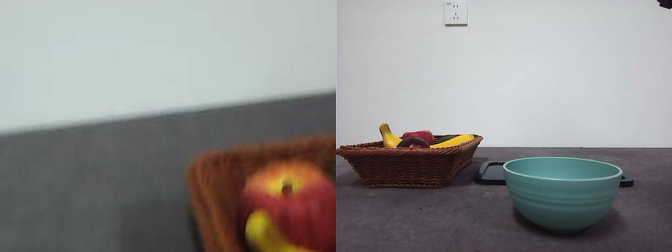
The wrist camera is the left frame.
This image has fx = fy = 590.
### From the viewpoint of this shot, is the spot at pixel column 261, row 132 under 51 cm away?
no

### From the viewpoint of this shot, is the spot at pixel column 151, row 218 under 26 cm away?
no

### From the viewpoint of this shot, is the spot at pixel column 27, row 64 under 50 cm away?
no

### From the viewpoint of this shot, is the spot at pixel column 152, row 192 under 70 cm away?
yes

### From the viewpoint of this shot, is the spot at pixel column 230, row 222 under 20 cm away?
no

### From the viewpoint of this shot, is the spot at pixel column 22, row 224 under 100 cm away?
yes

